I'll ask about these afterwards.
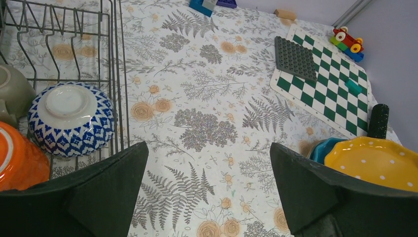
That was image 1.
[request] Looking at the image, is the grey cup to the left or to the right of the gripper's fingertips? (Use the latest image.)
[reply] left
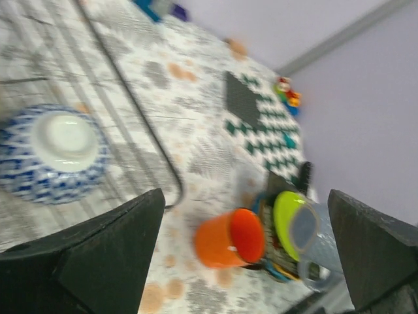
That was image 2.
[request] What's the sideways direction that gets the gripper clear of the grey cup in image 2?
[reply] left
